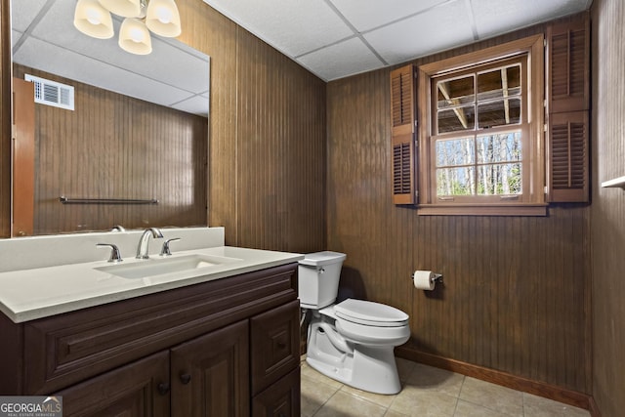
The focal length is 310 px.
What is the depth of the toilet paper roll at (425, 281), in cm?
218.8
